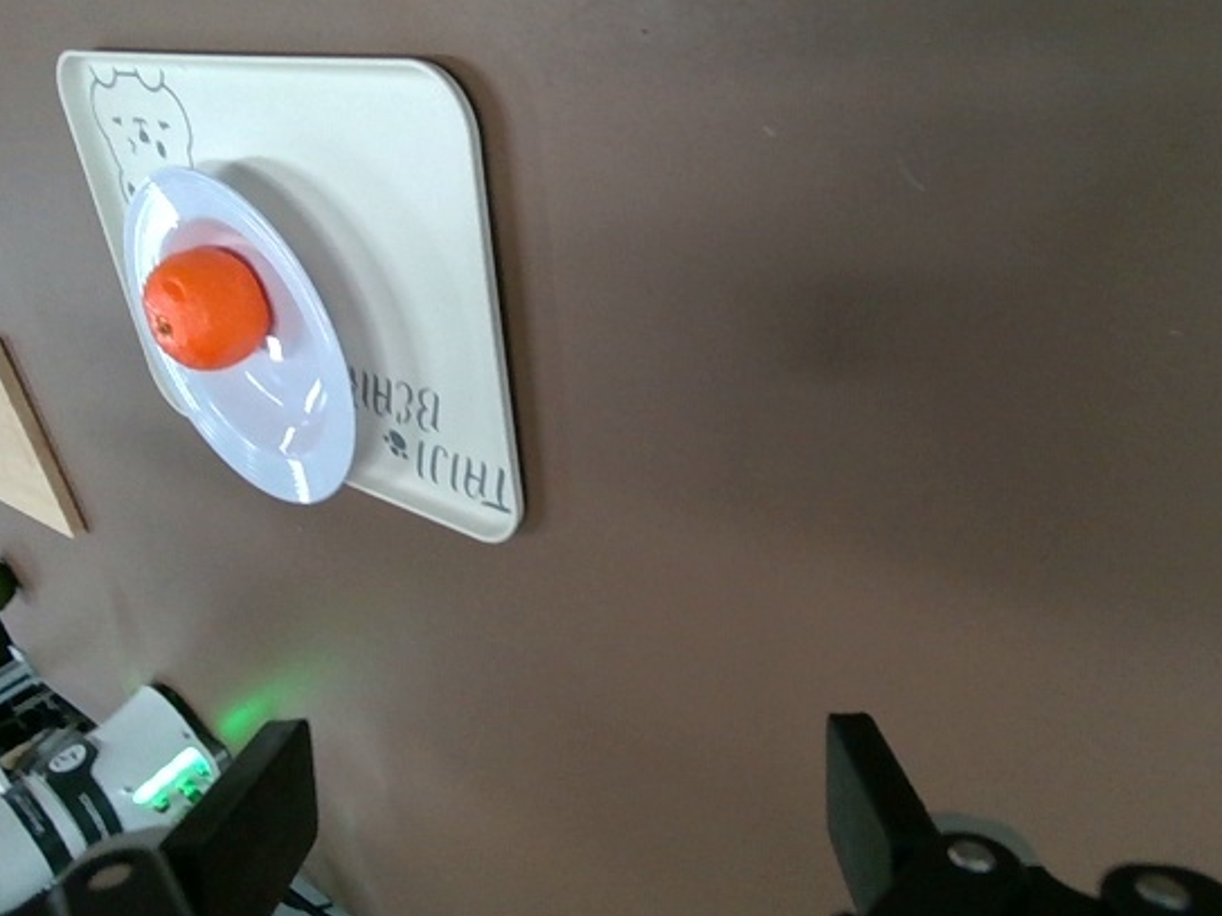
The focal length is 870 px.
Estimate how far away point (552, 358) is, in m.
0.44
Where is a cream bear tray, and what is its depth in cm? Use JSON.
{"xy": [352, 149], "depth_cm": 45.4}
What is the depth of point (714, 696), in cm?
47.1
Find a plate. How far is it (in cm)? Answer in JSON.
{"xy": [273, 412], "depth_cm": 58.5}
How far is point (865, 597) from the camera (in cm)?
38.4
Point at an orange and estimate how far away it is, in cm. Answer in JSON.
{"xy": [208, 311], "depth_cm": 51.8}
